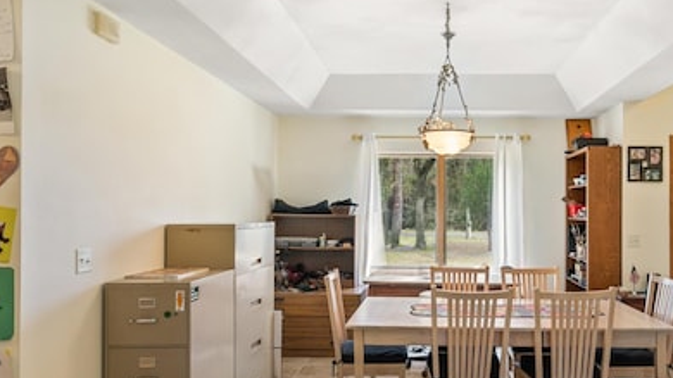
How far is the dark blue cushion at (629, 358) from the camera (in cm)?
385.7
